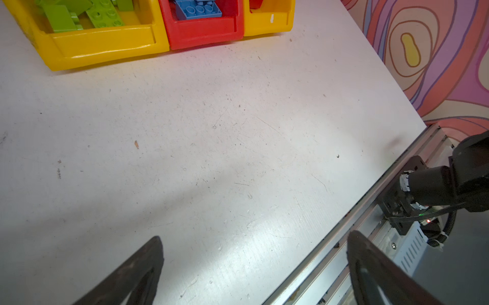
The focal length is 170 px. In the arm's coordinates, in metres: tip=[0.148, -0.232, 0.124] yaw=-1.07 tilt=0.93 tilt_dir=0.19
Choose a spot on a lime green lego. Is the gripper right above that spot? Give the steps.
Lime green lego: at (102, 14)
Where the gripper would land: (205, 238)
Offset right in the picture ≈ -0.150 m
Offset up in the picture ≈ 0.235 m
Picture right, in the arm's axes = (cos(yaw), sin(yaw)) = (cos(-1.07), sin(-1.07)) = (0.480, -0.877)
Picture up, in the arm's axes = (-sin(yaw), cos(yaw)) = (0.877, 0.480)
Move = offset right × picture right + offset up × picture up = -0.150 × (0.480, -0.877) + 0.235 × (0.877, 0.480) = (0.134, 0.244) m
New position = tip + move = (0.148, -0.232) + (0.134, 0.244) = (0.282, 0.012) m
Distance to move = √(0.134² + 0.244²) = 0.278 m
Lined up (within 0.02 m)? 0.278 ≥ 0.02, so no
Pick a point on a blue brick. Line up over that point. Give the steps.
Blue brick: at (189, 11)
Where the gripper would land: (205, 238)
Offset right in the picture ≈ -0.056 m
Offset up in the picture ≈ 0.297 m
Picture right, in the arm's axes = (cos(yaw), sin(yaw)) = (cos(-1.07), sin(-1.07)) = (0.480, -0.877)
Picture up, in the arm's axes = (-sin(yaw), cos(yaw)) = (0.877, 0.480)
Move = offset right × picture right + offset up × picture up = -0.056 × (0.480, -0.877) + 0.297 × (0.877, 0.480) = (0.234, 0.192) m
New position = tip + move = (0.148, -0.232) + (0.234, 0.192) = (0.382, -0.040) m
Distance to move = √(0.234² + 0.192²) = 0.303 m
Lined up to begin with (within 0.02 m)? 0.303 ≥ 0.02, so no
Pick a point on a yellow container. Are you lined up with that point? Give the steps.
Yellow container: at (267, 19)
Where the gripper would land: (205, 238)
Offset right in the picture ≈ 0.069 m
Offset up in the picture ≈ 0.318 m
Picture right, in the arm's axes = (cos(yaw), sin(yaw)) = (cos(-1.07), sin(-1.07)) = (0.480, -0.877)
Picture up, in the arm's axes = (-sin(yaw), cos(yaw)) = (0.877, 0.480)
Move = offset right × picture right + offset up × picture up = 0.069 × (0.480, -0.877) + 0.318 × (0.877, 0.480) = (0.312, 0.092) m
New position = tip + move = (0.148, -0.232) + (0.312, 0.092) = (0.460, -0.140) m
Distance to move = √(0.312² + 0.092²) = 0.325 m
Lined up (within 0.02 m)? 0.325 ≥ 0.02, so no
